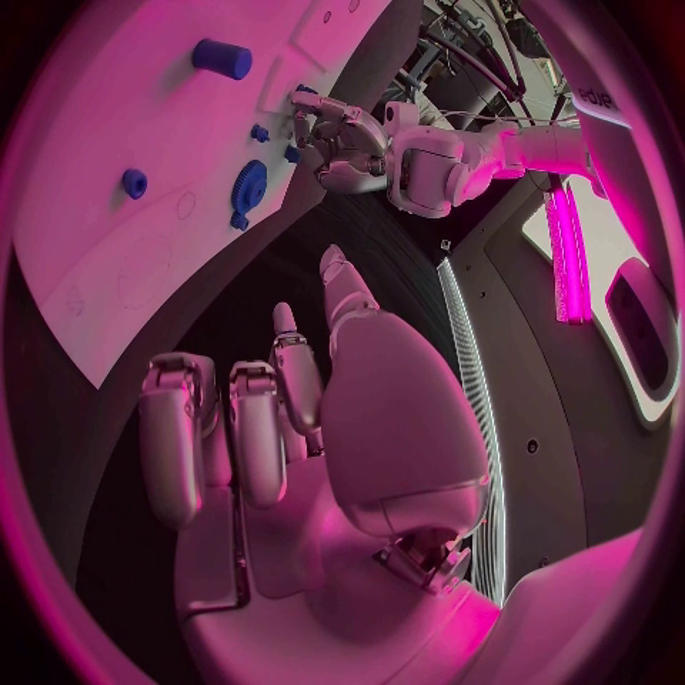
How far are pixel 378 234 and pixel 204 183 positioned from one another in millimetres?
1836

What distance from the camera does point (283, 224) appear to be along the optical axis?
1.600 feet

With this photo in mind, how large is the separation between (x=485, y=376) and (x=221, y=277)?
6.233 feet

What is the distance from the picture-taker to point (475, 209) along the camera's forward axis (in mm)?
2157

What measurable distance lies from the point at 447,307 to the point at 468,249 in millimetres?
866

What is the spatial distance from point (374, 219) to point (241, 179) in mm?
1945

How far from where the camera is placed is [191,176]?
0.116 m

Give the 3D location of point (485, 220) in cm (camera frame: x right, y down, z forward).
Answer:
(219.5, -143.6, 211.5)

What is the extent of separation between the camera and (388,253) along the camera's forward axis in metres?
1.691

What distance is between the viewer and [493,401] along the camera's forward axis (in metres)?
1.244

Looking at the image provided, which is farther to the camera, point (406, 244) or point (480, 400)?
point (406, 244)

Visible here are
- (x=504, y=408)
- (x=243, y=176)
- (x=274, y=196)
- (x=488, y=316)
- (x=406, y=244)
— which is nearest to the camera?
(x=243, y=176)

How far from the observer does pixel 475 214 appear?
7.180 feet

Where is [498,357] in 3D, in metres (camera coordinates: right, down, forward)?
(1.437, 0.109, 1.351)

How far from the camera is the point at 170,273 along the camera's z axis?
0.158m

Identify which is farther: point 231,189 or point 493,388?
point 493,388

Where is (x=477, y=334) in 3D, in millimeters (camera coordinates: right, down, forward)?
(1411, -60, 1633)

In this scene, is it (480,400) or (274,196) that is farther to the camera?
(480,400)

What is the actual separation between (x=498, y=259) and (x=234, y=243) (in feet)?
8.610

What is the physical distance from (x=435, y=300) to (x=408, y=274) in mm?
477

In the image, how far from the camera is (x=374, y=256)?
1494 mm

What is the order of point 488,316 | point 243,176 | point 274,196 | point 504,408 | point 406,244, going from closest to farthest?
point 243,176
point 274,196
point 504,408
point 488,316
point 406,244

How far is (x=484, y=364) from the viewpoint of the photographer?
4.743 ft
